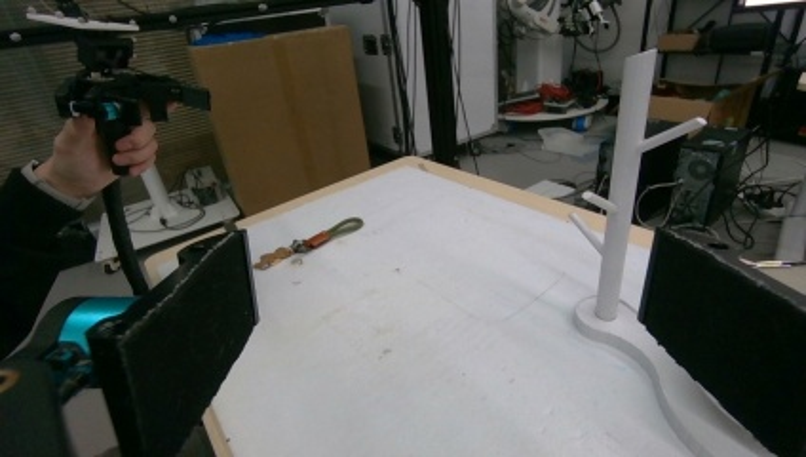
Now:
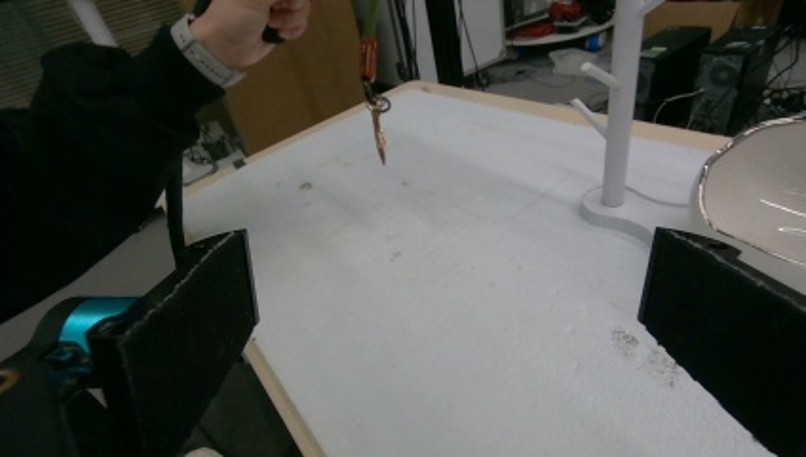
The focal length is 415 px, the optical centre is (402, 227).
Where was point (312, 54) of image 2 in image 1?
[313, 113]
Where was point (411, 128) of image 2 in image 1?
[407, 208]
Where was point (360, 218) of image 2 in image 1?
[350, 304]
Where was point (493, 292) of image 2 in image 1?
[484, 407]
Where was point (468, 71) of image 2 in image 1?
[461, 140]
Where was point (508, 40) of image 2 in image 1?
[500, 115]
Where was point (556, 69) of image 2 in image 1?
[544, 145]
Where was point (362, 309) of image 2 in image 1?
[346, 414]
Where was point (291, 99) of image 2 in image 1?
[287, 154]
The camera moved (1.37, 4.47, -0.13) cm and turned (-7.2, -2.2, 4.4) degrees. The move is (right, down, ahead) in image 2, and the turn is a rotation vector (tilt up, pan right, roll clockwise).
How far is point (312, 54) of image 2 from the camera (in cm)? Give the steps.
In image 1: (313, 113)
Lens distortion: small
Corrected for the turn = (313, 113) rotated by (7.2, 2.2, -4.4) degrees = (315, 63)
Parallax in y = 63 - 54 = 9 px, too small to triangulate
Depth by eye ≈ 201.7 cm
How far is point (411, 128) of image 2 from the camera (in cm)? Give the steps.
In image 1: (407, 208)
Lens distortion: small
Corrected for the turn = (407, 208) rotated by (7.2, 2.2, -4.4) degrees = (420, 154)
Parallax in y = 154 - 128 = 26 px
Pixels from centre = 154 - 227 = -73 px
Depth = (focal length × move down - pixels from centre × move ahead) / parallax = (415 × 4.47 - (-73) × (-0.13)) / 26 = (1855.05 - 9.49) / 26 = 1845.56 / 26 = 71.0 cm
